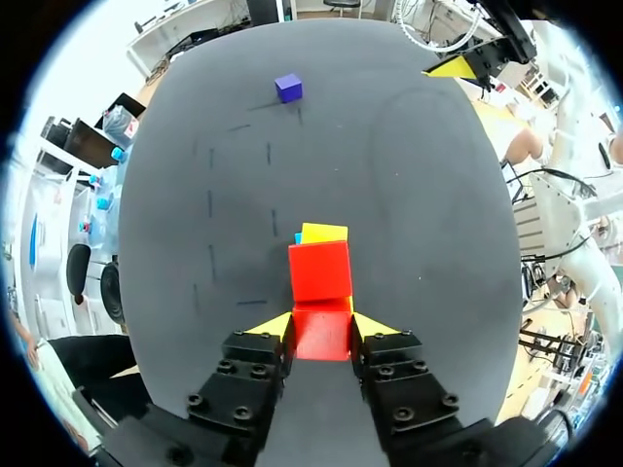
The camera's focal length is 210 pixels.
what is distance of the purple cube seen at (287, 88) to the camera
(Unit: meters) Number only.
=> 0.223
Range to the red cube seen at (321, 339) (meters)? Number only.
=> 0.101
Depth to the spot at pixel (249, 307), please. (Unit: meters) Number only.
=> 0.215
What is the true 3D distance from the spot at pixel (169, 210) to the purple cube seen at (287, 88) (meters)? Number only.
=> 0.236
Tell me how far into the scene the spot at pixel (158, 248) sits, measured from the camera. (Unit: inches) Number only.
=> 8.7
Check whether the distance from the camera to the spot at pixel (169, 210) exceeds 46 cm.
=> Nope.
